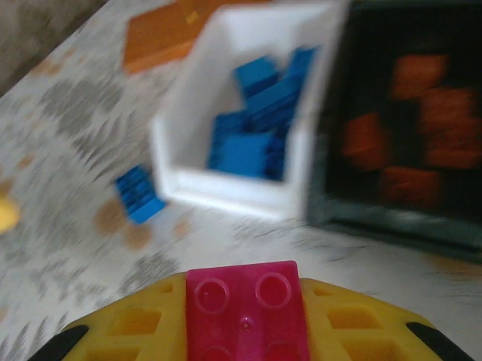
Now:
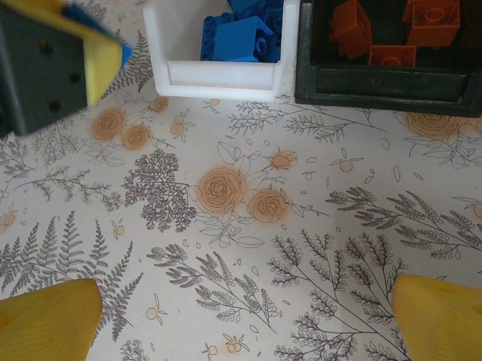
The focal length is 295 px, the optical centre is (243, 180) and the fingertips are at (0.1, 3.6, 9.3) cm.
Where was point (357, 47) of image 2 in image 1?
[369, 162]
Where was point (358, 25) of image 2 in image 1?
[371, 146]
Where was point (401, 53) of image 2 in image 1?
[417, 179]
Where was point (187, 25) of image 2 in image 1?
[198, 124]
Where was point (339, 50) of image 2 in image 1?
[350, 164]
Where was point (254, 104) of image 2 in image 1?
[259, 218]
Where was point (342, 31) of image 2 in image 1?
[355, 149]
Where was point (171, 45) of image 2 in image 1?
[179, 149]
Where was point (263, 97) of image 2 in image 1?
[270, 214]
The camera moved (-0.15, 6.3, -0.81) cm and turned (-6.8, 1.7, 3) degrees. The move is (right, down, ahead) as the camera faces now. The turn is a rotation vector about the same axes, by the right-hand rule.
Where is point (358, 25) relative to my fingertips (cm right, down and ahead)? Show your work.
Match in image 1: (371, 146)
Lens distortion: small
Without the rotation = (371, 146) rotated by (6.8, -1.7, -3) degrees = (361, 104)
Disparity in y = 104 - 25 = 79 px
Pixels from centre = 104 - 180 = -76 px
Depth = (focal length × move down - pixels from centre × move ahead) / disparity = (295 × 6.3 - (-76) × (-0.81)) / 79 = (1858.5 - 61.56) / 79 = 1796.94 / 79 = 22.7 cm
Right of the camera ≈ 9.0 cm
Down from the camera ≈ -12.0 cm
Offset = (right, down, depth) - fingertips = (9.0, -12.0, 22.7) - (0.1, 3.6, 9.3) = (8.9, -15.6, 13.4) cm
Between the fingers? no
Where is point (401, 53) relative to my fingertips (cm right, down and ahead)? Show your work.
Match in image 1: (417, 179)
Lens distortion: small
Without the rotation = (417, 179) rotated by (6.8, -1.7, -3) degrees = (406, 135)
Disparity in y = 135 - 53 = 82 px
Pixels from centre = 135 - 180 = -45 px
Depth = (focal length × move down - pixels from centre × move ahead) / disparity = (295 × 6.3 - (-45) × (-0.81)) / 82 = (1858.5 - 36.45) / 82 = 1822.05 / 82 = 22.2 cm
Right of the camera ≈ 12.1 cm
Down from the camera ≈ -9.7 cm
Offset = (right, down, depth) - fingertips = (12.1, -9.7, 22.2) - (0.1, 3.6, 9.3) = (12.0, -13.3, 12.9) cm
Between the fingers? no
